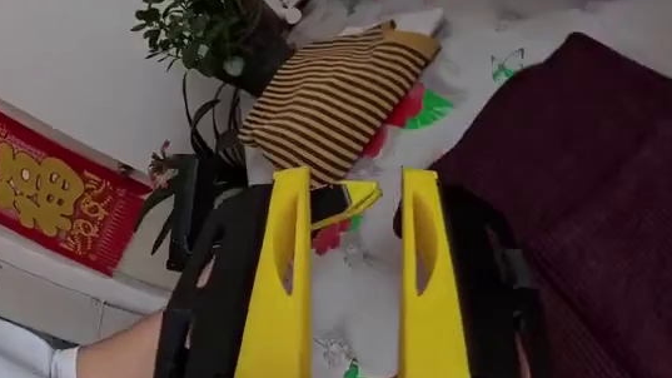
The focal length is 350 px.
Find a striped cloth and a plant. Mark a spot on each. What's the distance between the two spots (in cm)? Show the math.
Striped cloth: at (330, 100), depth ≈ 47.1 cm
Plant: at (197, 13), depth ≈ 65.1 cm
Offset across the image ≈ 36.9 cm
Depth offset = 65.1 − 47.1 = 18.0 cm
Total distance = √(offset across the image² + depth offset²) = √(36.9² + 18.0²) = 41.1 cm
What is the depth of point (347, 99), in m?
0.458
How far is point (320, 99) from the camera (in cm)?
48.2
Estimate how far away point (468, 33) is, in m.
0.412
